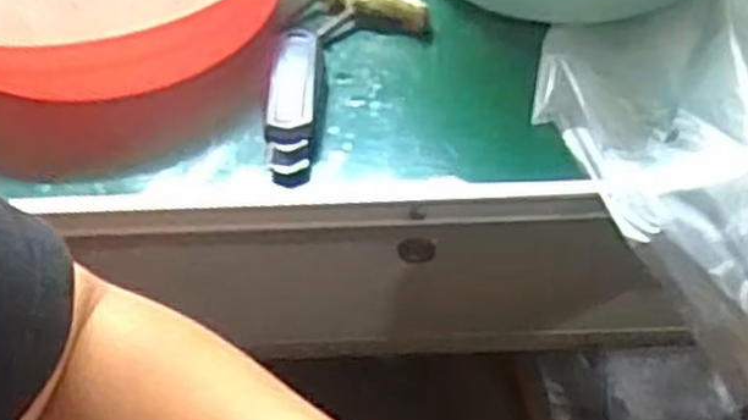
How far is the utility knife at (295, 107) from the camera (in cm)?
45.1
